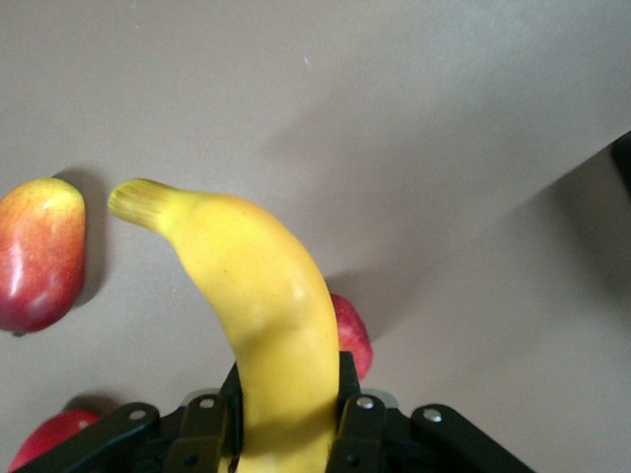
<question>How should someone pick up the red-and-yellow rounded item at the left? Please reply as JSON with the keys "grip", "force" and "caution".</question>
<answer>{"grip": "hold it around the middle from opposite sides", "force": "gentle but steady", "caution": "its surface looks smooth and shiny, so it may slip or roll"}</answer>
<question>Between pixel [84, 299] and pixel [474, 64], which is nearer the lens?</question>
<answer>Pixel [474, 64]</answer>
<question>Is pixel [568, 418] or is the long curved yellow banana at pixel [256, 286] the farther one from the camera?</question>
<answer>Pixel [568, 418]</answer>
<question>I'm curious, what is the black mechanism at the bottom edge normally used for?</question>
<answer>It is used for grasping and holding objects.</answer>
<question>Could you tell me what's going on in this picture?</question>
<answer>A black gripper is around a yellow banana above a plain grey surface, with a red-and-yellow fruit at the left and other red, rounded objects partly visible nearby.</answer>
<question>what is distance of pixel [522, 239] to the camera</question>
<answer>12.0in</answer>
